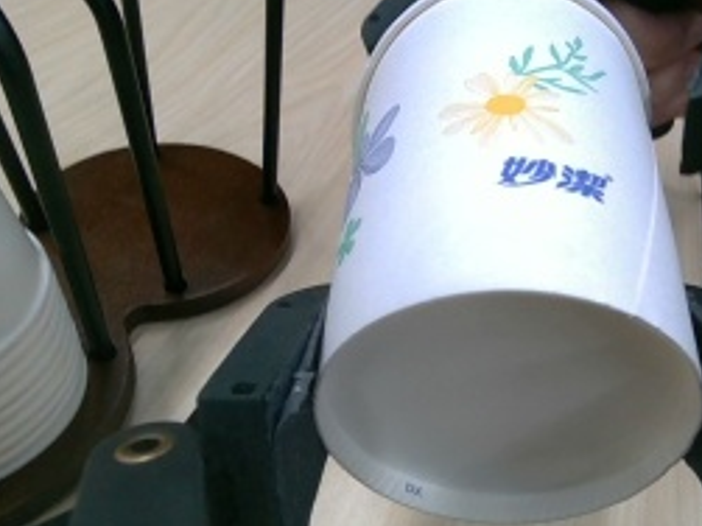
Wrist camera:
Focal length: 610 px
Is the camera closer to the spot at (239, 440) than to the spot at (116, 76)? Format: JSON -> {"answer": true}
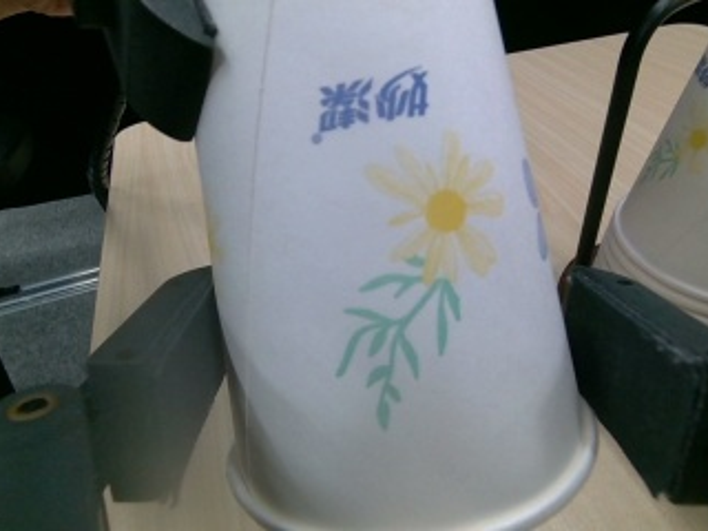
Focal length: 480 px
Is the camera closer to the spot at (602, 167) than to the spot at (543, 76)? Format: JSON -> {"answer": true}
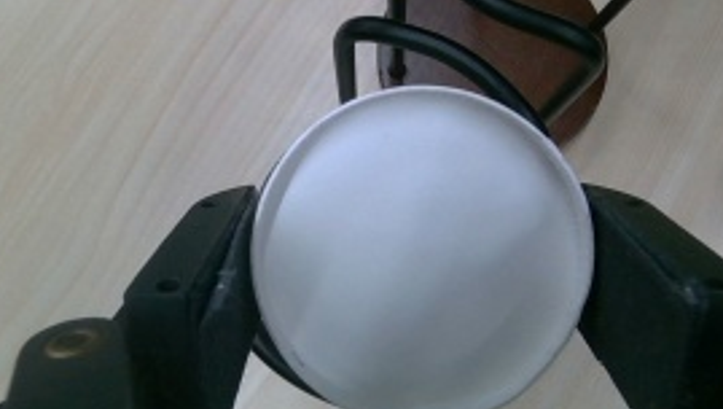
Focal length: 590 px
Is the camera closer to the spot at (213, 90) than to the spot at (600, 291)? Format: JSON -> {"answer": false}
